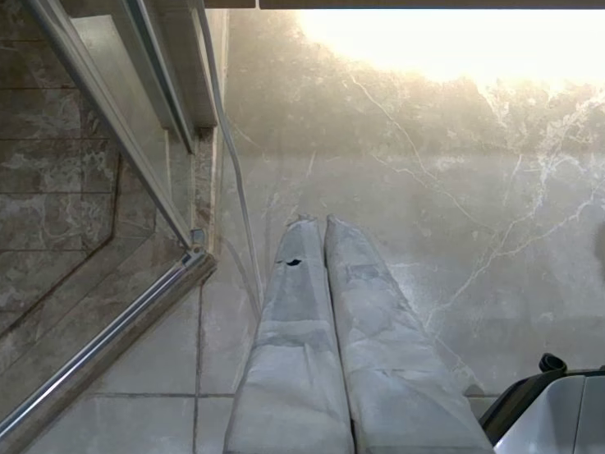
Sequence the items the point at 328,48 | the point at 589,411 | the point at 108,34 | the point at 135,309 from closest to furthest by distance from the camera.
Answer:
the point at 108,34
the point at 589,411
the point at 135,309
the point at 328,48

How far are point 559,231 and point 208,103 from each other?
47.8cm

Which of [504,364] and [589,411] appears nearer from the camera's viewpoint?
[589,411]

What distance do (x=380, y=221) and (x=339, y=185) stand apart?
0.237 feet

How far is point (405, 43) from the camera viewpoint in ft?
2.60

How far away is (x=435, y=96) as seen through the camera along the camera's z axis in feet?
2.52

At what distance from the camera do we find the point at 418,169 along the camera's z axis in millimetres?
733

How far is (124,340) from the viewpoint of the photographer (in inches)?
24.20

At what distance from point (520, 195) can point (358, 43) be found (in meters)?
0.31

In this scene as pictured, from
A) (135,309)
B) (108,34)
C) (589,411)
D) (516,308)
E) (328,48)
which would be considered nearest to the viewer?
(108,34)

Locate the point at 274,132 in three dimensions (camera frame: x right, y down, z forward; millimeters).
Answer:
(-41, -129, 743)

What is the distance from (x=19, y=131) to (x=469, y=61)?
634 millimetres

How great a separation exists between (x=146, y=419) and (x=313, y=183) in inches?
14.36

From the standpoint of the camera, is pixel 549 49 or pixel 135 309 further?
pixel 549 49

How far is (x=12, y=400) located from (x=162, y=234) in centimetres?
25.4

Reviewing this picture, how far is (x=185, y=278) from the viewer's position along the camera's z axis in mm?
638

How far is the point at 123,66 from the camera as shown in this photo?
39.8 centimetres

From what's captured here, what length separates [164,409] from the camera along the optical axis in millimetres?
615

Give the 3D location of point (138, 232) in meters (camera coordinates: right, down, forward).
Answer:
(-0.207, 0.008, 0.657)

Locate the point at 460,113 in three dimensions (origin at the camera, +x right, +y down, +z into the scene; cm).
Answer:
(21.5, -15.5, 76.2)

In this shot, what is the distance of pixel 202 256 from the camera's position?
2.100 feet

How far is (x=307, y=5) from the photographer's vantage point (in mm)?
550

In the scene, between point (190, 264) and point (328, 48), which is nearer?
point (190, 264)
